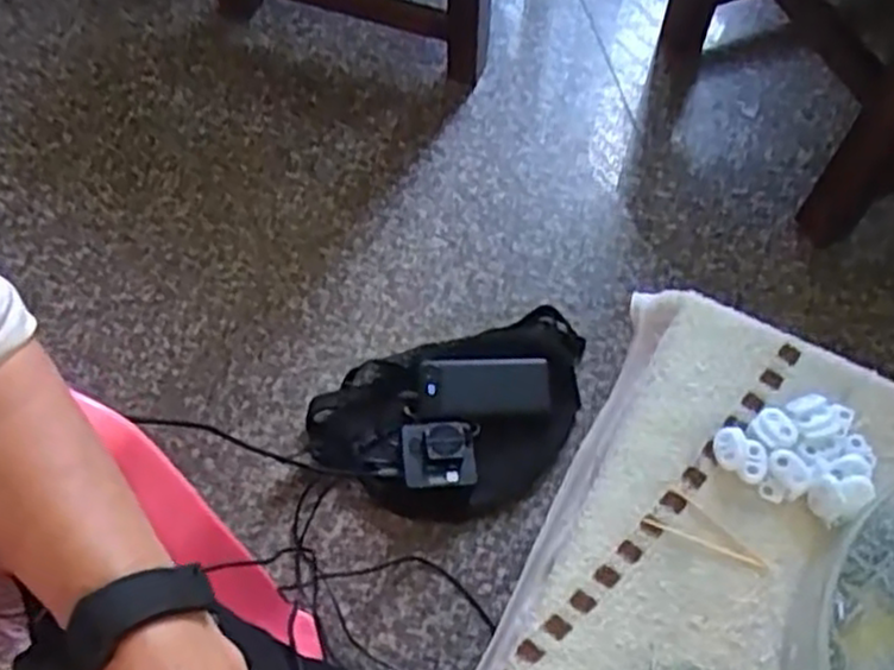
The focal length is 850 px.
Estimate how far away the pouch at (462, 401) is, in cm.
96.6
